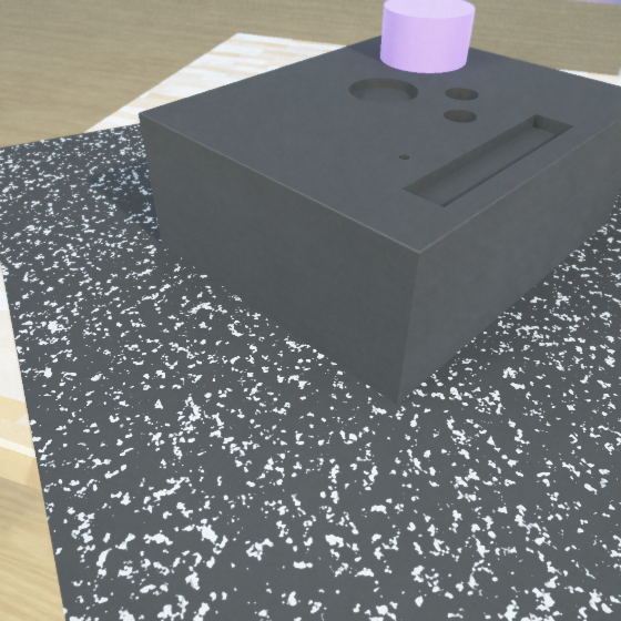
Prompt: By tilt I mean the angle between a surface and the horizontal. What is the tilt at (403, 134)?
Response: ~0°

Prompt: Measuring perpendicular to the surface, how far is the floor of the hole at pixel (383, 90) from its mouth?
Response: ~0.5 cm

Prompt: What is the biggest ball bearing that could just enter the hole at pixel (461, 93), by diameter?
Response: ~1.7 cm

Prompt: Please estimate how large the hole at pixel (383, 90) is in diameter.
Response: ~3.5 cm

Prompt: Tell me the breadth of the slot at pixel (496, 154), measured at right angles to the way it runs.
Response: ~1.9 cm

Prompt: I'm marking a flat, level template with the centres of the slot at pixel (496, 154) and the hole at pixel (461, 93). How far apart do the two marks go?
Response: ~6.7 cm

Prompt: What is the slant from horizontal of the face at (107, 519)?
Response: ~0°

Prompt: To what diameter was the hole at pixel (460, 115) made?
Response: ~1.5 cm

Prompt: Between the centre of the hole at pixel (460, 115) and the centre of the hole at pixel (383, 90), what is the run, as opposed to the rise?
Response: ~4.5 cm

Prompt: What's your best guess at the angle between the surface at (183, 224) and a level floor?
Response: ~90°

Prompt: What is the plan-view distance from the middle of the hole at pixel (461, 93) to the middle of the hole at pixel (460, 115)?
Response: ~2.8 cm

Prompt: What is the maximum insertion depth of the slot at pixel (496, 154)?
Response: ~0.6 cm

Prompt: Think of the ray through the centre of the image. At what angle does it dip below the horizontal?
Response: ~40°

